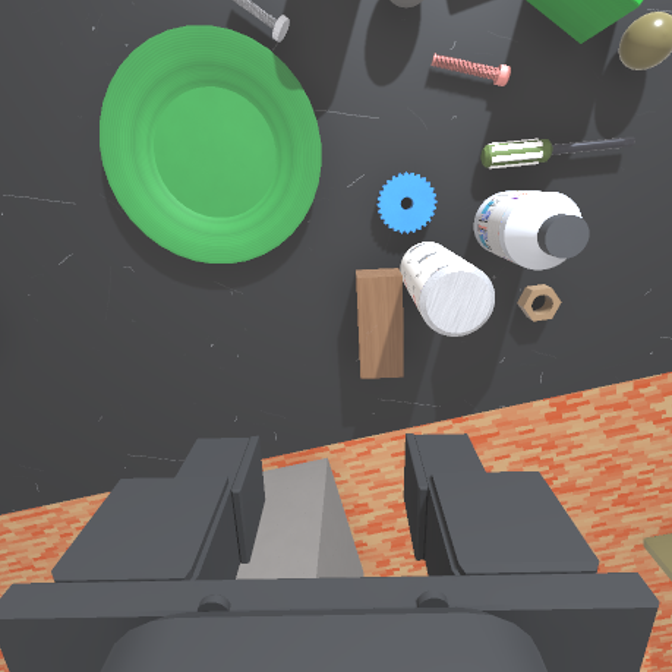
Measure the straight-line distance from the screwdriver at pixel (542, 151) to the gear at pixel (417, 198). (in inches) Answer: about 4.5 inches
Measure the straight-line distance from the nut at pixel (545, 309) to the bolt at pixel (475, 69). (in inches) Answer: about 9.2 inches
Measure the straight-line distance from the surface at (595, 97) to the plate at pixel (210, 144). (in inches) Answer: about 13.8 inches
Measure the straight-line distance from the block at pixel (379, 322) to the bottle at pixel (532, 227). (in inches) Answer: about 6.1 inches
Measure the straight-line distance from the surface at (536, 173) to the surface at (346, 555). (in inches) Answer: about 53.3 inches
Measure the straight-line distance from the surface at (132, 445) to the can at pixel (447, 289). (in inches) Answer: about 16.3 inches
